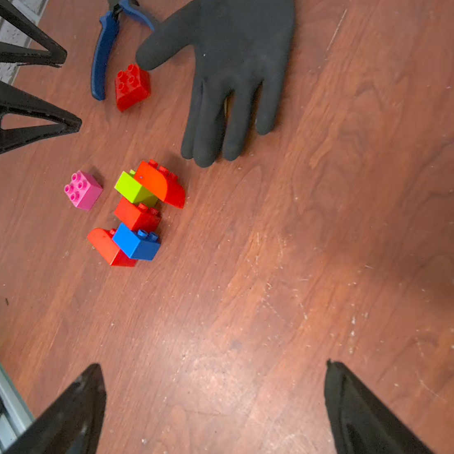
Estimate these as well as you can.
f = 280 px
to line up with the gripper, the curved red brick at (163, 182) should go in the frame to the right.
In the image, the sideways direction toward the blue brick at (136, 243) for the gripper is left.
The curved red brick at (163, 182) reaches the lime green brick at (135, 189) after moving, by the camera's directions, 0.029 m to the left, 0.005 m down and 0.013 m forward.
